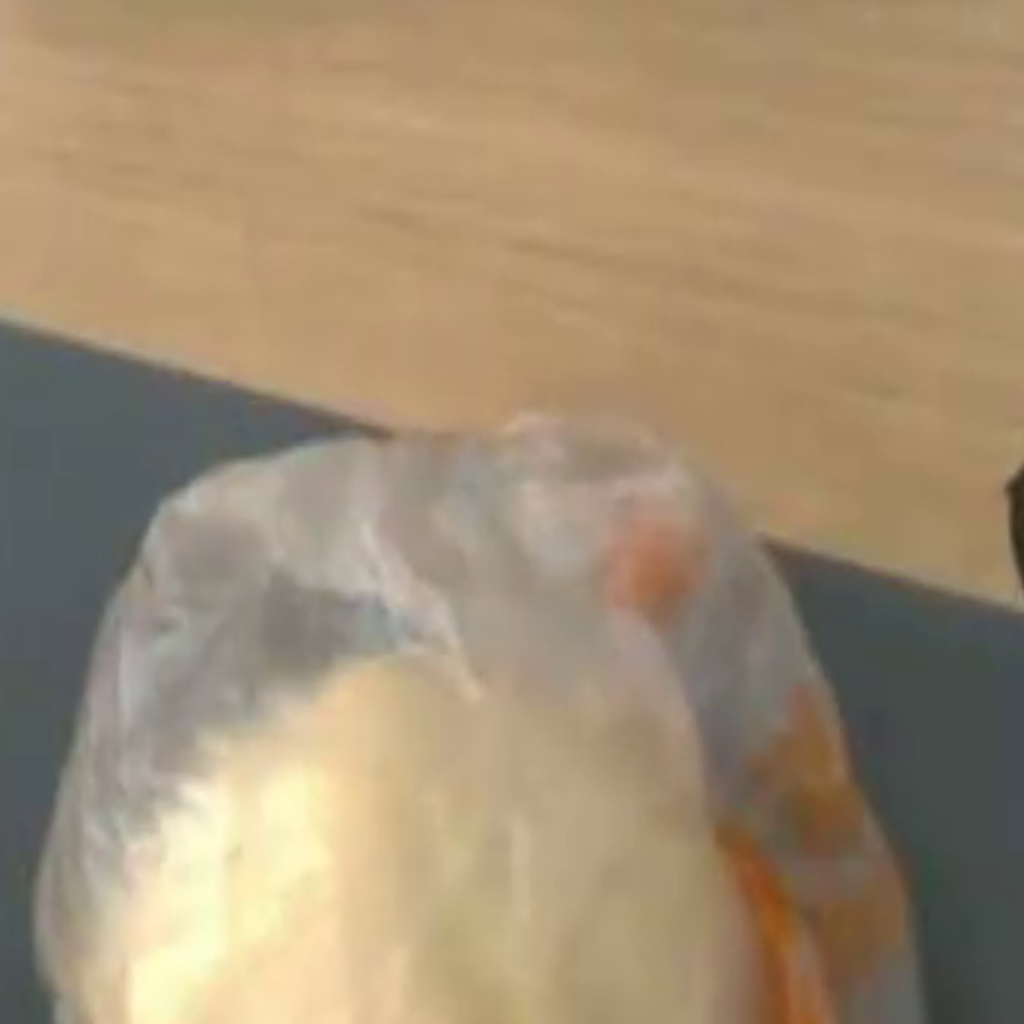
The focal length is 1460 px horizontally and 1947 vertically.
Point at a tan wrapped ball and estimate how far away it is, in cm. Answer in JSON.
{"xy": [486, 974], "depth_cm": 13.7}
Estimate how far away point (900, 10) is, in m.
0.348
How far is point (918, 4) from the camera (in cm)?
34.9
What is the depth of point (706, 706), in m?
0.164
